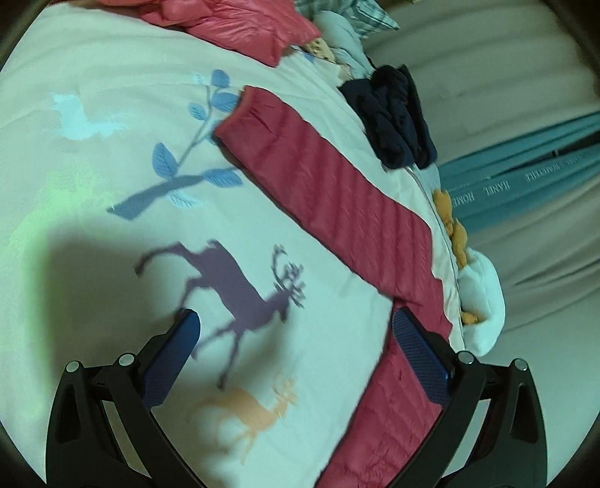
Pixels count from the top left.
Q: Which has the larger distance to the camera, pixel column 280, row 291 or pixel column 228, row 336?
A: Pixel column 280, row 291.
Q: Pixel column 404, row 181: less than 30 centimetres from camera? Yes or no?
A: No.
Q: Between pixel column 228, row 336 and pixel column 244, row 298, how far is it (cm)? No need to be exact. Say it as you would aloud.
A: Three centimetres.
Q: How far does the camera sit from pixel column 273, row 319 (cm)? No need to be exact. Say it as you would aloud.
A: Seventeen centimetres.
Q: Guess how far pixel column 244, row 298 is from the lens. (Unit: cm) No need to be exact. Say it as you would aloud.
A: Fifteen centimetres.
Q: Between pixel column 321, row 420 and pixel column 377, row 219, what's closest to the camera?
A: Pixel column 321, row 420.
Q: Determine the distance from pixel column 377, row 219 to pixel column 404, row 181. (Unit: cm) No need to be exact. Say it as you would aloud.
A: Thirty-four centimetres.
